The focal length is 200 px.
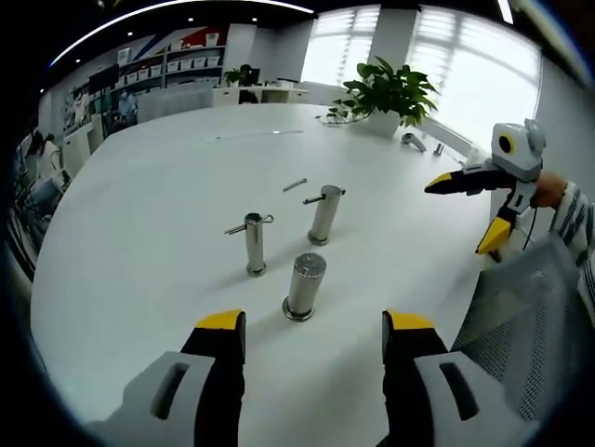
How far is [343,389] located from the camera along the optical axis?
4.33 inches

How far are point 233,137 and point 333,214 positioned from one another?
15.40 inches

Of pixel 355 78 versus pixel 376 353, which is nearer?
pixel 376 353

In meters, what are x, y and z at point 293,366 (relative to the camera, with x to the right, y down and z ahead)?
(-0.012, 0.103, 0.121)

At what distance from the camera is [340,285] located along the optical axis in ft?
0.602

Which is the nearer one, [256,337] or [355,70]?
[256,337]

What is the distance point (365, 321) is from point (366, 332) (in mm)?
11

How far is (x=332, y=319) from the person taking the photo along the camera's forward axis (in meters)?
0.155

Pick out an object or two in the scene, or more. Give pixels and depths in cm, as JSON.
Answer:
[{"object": "loose cotter pin", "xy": [295, 184], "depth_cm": 30.1}, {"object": "table", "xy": [140, 234], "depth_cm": 17.5}, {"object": "bare metal pin", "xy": [306, 284], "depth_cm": 11.6}]

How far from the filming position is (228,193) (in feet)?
0.852

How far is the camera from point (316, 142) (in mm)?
481

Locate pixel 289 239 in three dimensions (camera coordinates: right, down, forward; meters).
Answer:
(-0.022, 0.013, 0.216)

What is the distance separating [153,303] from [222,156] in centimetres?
30.2

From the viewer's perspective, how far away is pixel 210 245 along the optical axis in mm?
189

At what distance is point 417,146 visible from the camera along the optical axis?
73.2 cm

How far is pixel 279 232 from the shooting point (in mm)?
222

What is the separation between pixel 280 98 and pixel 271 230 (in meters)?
3.371

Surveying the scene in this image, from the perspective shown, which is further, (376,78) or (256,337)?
(376,78)
